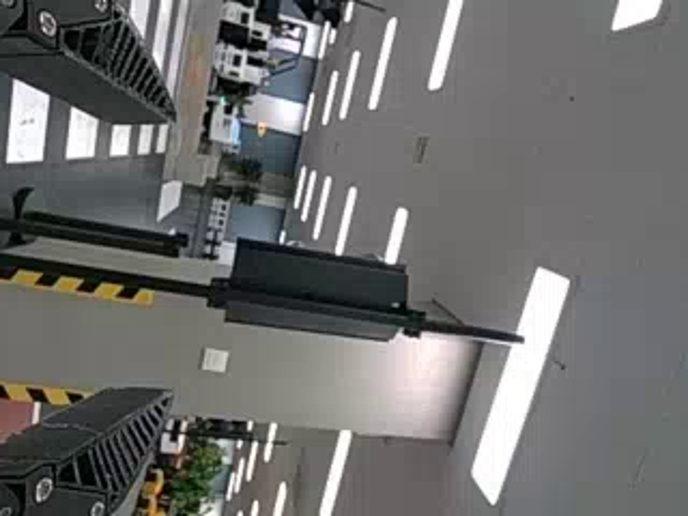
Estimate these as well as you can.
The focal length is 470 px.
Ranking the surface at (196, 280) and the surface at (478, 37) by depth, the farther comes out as the surface at (478, 37).
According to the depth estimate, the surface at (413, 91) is 4.79 metres from the camera.
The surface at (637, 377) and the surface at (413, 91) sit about 3.76 metres from each other.
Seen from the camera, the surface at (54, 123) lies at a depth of 2.64 metres.
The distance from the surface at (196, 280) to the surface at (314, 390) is 0.90 metres.
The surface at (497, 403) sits 2.52 metres from the camera.
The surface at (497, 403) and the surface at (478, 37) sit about 2.73 metres from each other.
